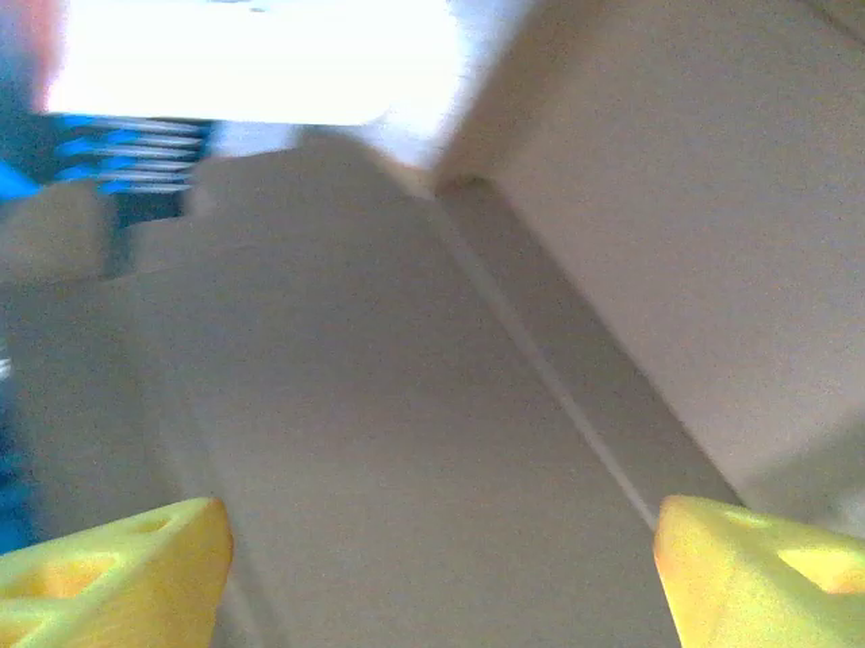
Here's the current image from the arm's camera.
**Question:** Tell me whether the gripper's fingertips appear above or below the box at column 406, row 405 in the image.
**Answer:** Below

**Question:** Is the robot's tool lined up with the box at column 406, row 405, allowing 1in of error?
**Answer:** Nope

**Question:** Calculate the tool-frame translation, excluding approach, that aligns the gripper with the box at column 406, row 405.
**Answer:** 1.5cm left; 6.2cm down

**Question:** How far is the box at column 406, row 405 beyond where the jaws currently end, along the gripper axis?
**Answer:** Roughly 12.7cm

